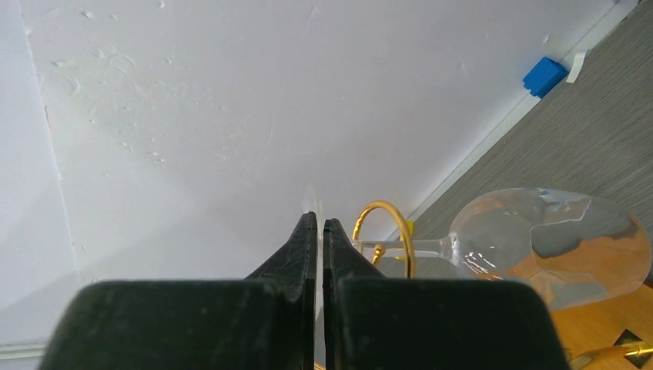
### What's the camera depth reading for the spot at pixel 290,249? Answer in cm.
10.2 centimeters

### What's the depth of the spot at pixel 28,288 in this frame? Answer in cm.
64.1 centimeters

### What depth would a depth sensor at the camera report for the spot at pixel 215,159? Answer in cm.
47.0 centimeters

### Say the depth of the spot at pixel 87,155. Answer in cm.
42.5 centimeters

